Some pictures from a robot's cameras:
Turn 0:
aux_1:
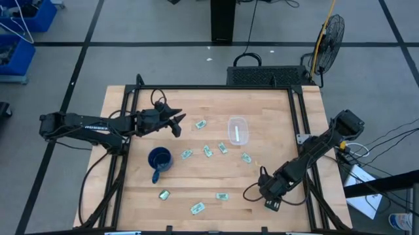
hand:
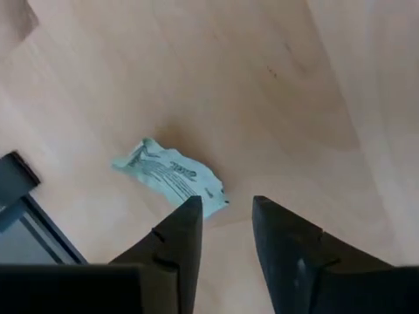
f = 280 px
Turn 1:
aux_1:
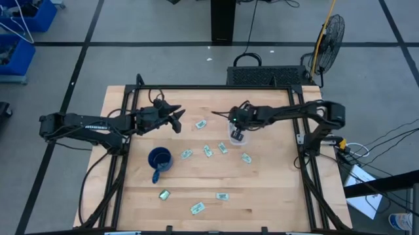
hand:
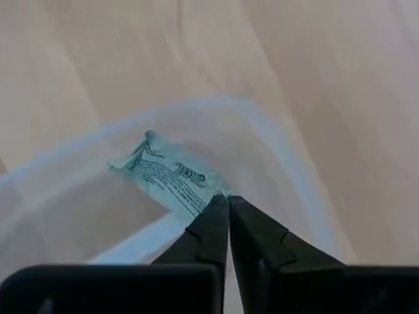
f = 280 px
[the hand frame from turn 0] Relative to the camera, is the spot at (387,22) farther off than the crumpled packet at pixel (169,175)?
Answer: nope
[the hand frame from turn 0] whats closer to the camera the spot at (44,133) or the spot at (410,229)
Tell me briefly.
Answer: The closer one is the spot at (410,229).
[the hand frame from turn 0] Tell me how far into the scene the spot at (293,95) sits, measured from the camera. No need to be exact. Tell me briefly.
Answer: About 100 millimetres from the camera.
